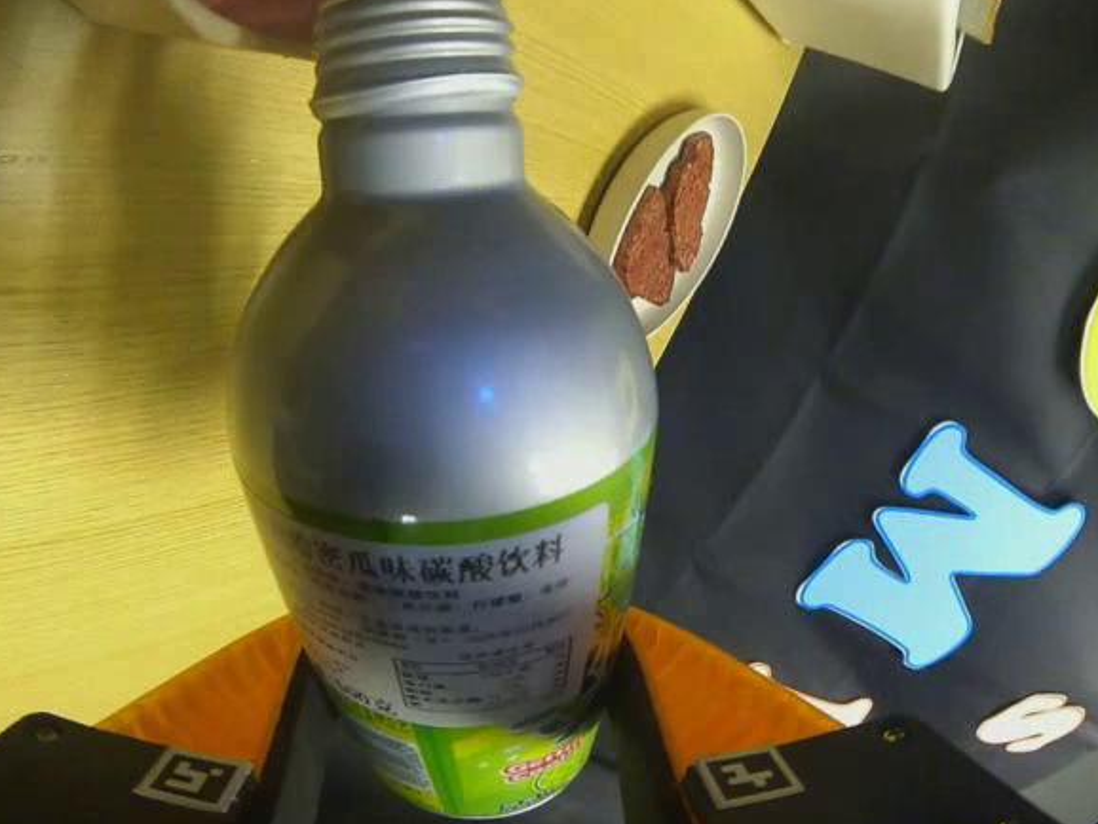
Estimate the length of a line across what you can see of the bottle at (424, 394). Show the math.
True span ~ 5.7 cm
Edge pixels: (234, 374), (653, 420)
Span in the image = sqrt((653 - 234)**2 + (420 - 374)**2) = 422 px
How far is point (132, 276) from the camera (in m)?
0.210
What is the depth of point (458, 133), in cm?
7.3
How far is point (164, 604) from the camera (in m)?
0.315
